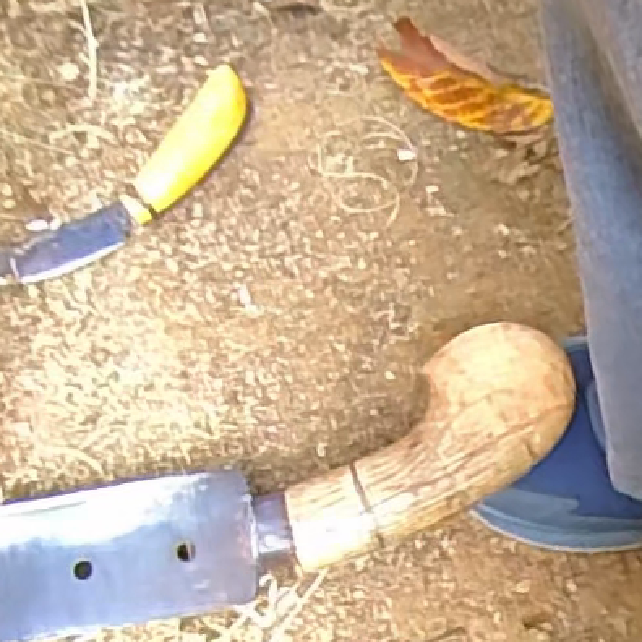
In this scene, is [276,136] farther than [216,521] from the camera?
Yes

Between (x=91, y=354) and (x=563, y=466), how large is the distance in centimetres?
27.4

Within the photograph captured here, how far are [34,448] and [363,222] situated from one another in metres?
0.240

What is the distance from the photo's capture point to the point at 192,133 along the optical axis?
23.16 inches

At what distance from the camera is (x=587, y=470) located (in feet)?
1.503

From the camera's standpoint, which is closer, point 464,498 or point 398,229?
point 464,498

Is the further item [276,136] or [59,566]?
[276,136]

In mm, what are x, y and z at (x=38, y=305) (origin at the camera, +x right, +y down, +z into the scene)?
(-171, -9, 561)

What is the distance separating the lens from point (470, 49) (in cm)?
65.8

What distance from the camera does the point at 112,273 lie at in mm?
575

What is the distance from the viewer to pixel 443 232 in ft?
1.910

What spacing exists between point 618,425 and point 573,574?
163 mm

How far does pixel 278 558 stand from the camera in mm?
446

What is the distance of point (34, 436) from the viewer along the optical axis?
0.515 meters

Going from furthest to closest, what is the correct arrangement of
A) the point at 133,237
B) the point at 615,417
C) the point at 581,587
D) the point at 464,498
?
1. the point at 133,237
2. the point at 581,587
3. the point at 464,498
4. the point at 615,417

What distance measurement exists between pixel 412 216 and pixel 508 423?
19.1cm

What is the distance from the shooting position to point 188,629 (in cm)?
45.1

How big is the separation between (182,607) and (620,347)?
24.4 cm

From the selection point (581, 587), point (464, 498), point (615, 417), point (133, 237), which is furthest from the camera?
point (133, 237)

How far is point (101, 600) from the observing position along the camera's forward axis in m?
0.447

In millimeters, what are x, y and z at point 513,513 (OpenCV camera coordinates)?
(99, 99, 474)

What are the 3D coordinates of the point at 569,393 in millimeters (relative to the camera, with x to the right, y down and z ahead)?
(120, 35, 446)

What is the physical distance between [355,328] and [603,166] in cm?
29.4
